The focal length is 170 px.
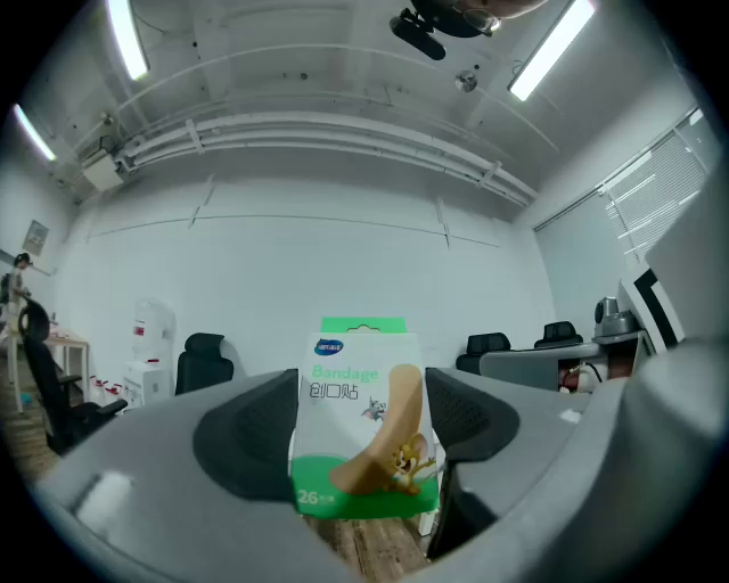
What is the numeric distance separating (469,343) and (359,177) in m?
1.98

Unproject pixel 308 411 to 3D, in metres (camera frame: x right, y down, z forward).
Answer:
(-0.030, 0.066, 0.077)

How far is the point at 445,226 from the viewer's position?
5.726ft

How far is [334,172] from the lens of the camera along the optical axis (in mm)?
1664

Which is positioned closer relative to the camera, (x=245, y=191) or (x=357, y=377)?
(x=357, y=377)

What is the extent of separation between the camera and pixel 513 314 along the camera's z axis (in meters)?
1.60

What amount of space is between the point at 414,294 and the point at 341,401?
1384 millimetres

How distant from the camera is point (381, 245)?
147.8cm

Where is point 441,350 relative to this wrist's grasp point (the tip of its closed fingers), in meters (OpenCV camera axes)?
(0.623, 0.457, 1.184)

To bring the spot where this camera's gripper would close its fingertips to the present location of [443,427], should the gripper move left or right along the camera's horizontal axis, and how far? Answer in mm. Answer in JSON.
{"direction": "right", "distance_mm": 30}

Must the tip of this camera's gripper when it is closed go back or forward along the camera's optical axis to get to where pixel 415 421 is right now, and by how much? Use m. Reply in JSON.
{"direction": "back", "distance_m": 0.034}

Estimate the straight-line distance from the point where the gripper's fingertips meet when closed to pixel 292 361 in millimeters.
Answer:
1159

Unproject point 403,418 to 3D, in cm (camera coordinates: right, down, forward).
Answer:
(2.1, 6.8, 7.6)

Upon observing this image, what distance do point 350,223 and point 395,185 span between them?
84.9 centimetres

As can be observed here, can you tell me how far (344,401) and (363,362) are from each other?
24mm

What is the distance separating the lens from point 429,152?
138.6cm

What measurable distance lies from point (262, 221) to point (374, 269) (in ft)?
3.46

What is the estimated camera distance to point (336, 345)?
101 millimetres

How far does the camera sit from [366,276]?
135.8 cm

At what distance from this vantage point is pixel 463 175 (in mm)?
1578

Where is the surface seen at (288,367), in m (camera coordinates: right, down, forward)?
(-0.509, 0.535, 1.043)

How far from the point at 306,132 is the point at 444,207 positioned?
167.6 centimetres

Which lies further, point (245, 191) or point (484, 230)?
point (484, 230)

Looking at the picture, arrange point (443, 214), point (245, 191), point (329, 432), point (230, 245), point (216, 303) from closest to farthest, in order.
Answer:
point (329, 432), point (216, 303), point (230, 245), point (245, 191), point (443, 214)

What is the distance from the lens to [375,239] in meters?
1.48

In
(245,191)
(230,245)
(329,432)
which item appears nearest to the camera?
(329,432)

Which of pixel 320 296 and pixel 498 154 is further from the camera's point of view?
pixel 498 154
